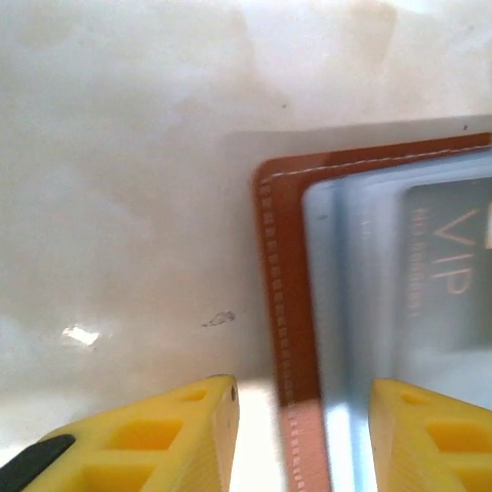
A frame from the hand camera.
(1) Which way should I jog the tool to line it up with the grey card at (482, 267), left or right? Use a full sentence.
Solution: With respect to the fingers, the grey card at (482, 267) is located on the right.
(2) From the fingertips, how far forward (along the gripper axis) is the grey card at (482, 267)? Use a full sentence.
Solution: The forward distance from the fingertips along the gripper's pointing direction to the grey card at (482, 267) is 0.5in.
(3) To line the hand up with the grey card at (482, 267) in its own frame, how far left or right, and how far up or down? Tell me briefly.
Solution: Shift 1.6in right and 1.1in up.
